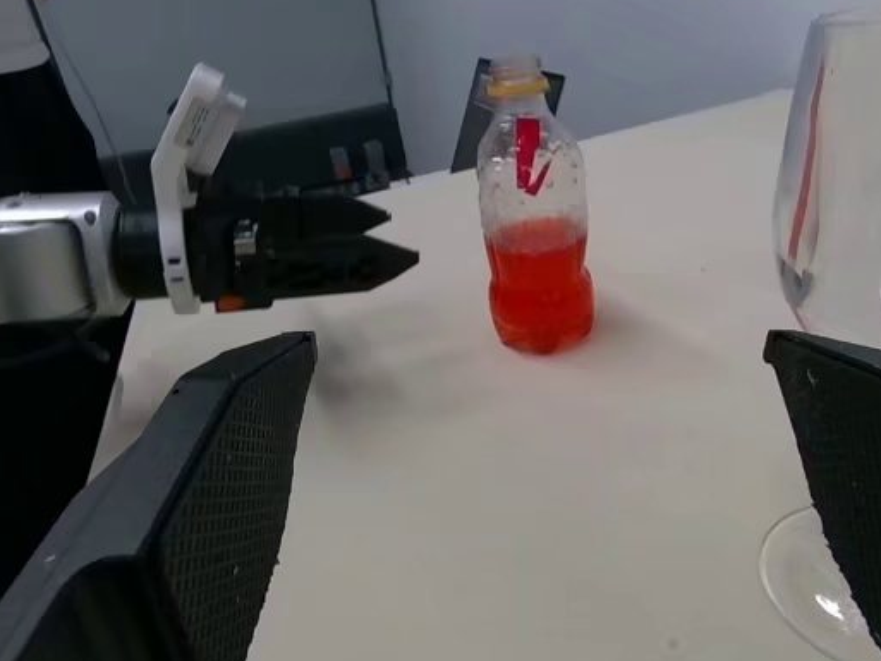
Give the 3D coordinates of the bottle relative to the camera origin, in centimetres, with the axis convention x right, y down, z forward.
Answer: (2.8, -6.6, 32.9)
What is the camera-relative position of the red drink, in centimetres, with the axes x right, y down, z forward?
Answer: (3.7, 0.1, 35.6)
